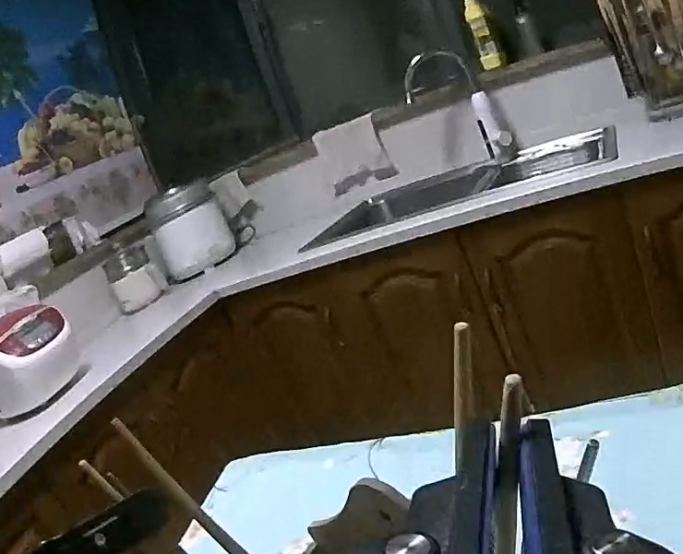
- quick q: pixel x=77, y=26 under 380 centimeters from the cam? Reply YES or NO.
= YES
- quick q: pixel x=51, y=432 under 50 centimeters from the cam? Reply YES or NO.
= NO
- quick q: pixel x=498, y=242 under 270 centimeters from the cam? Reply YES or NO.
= YES
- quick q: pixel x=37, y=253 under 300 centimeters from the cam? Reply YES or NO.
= YES
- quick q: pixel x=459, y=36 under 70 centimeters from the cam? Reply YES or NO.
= NO
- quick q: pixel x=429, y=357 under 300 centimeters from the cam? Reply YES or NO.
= YES
